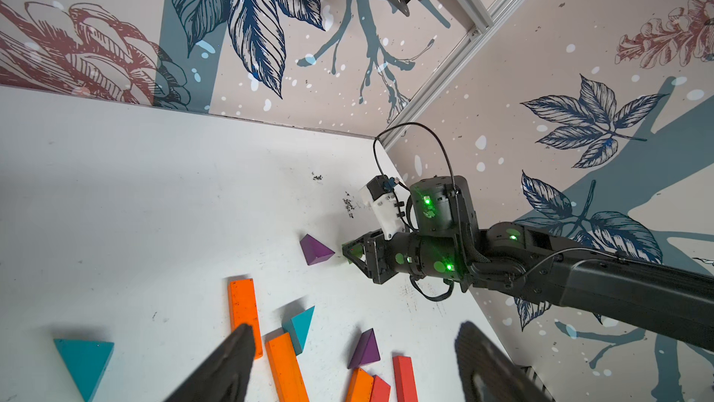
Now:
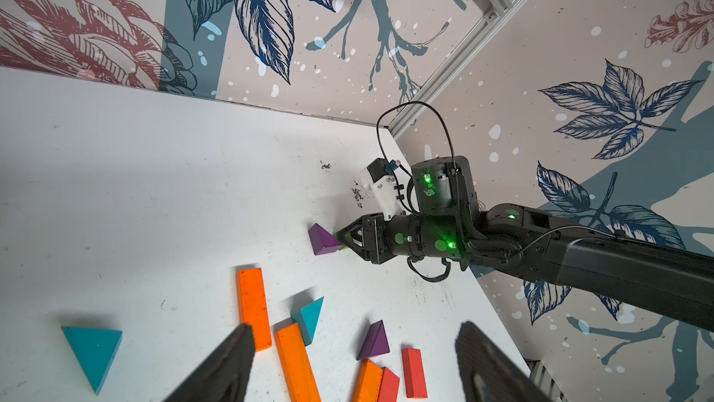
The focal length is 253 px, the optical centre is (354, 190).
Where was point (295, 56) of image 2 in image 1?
[287, 72]
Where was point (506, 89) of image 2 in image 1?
[491, 102]
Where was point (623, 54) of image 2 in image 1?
[595, 69]
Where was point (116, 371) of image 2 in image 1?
[107, 383]
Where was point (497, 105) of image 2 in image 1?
[483, 117]
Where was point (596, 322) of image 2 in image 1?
[583, 327]
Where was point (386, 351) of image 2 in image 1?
[377, 359]
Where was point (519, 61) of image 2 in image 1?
[501, 76]
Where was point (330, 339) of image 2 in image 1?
[321, 348]
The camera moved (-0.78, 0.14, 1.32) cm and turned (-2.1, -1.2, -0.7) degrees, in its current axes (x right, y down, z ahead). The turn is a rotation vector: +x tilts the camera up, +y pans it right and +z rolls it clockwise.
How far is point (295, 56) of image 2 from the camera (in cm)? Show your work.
In image 1: (287, 72)
Lens distortion: small, but non-square pixels can throw off triangulation
Depth by eye ~ 51.2 cm
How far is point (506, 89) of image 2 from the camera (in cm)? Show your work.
In image 1: (491, 102)
Lens distortion: small
Corrected for the turn = (491, 102) rotated by (2.1, 1.2, 0.7) degrees = (501, 92)
Parallax in x = 501 - 506 = -5 px, too small to triangulate
Depth by eye ~ 63.9 cm
